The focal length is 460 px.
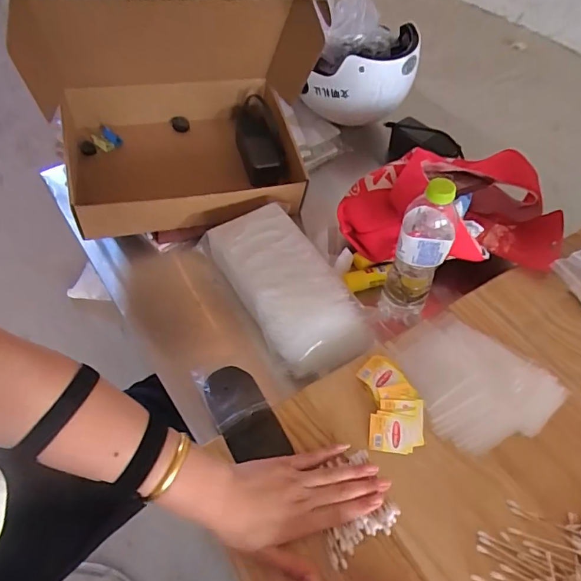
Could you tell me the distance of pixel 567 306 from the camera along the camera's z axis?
62.5 cm

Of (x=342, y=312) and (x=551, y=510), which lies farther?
(x=342, y=312)

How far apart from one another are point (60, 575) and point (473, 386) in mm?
523

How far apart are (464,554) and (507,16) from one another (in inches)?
93.27

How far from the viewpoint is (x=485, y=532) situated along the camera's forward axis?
459mm

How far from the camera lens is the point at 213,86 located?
0.804 metres

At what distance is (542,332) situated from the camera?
60.2 centimetres

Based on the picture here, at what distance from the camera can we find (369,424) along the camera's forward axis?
522 mm

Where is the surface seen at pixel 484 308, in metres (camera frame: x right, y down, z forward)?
(0.263, 0.024, 0.623)

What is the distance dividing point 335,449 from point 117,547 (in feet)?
2.062

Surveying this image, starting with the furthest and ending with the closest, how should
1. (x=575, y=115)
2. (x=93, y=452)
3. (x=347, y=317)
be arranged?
(x=575, y=115)
(x=347, y=317)
(x=93, y=452)

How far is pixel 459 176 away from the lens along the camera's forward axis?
2.456ft

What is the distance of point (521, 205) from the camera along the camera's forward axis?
2.471ft

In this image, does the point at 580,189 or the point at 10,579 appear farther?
the point at 580,189

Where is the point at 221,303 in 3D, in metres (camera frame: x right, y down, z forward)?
(-0.111, 0.020, 0.732)

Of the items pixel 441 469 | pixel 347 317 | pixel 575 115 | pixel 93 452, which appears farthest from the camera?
pixel 575 115

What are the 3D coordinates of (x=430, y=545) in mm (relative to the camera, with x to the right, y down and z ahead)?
(139, 254, 457)

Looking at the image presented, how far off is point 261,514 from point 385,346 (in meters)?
0.256

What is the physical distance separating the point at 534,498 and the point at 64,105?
90.0cm

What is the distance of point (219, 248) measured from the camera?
2.199ft

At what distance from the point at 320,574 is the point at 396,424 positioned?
6.79 inches

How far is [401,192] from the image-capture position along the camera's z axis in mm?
663

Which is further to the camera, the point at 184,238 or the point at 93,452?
the point at 184,238
